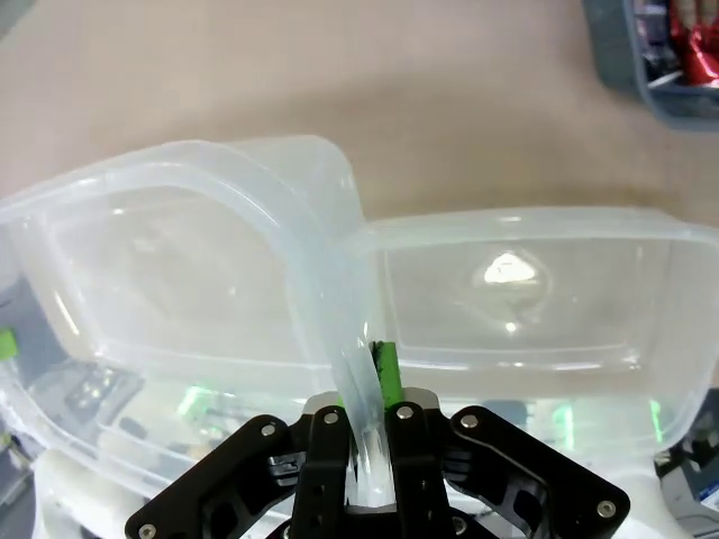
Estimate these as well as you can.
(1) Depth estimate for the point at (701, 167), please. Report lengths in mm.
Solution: Around 242mm.
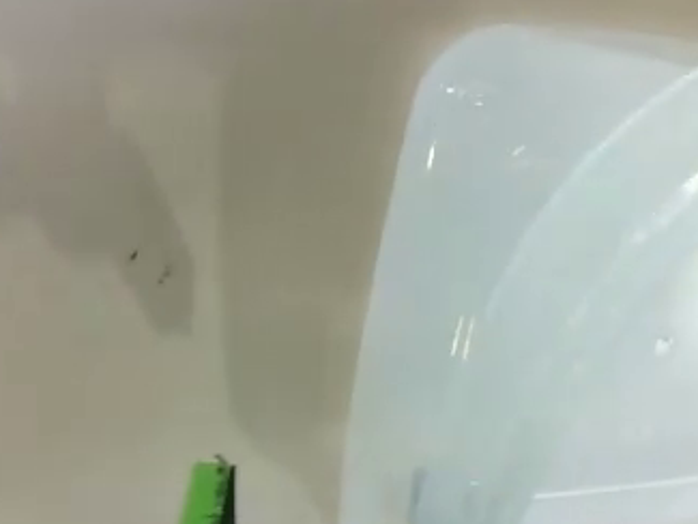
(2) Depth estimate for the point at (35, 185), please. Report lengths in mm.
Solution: Around 148mm.
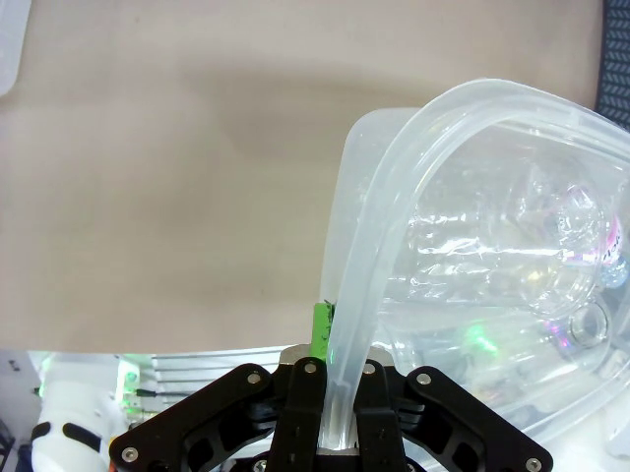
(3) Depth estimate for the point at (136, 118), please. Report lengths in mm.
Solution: Around 259mm.
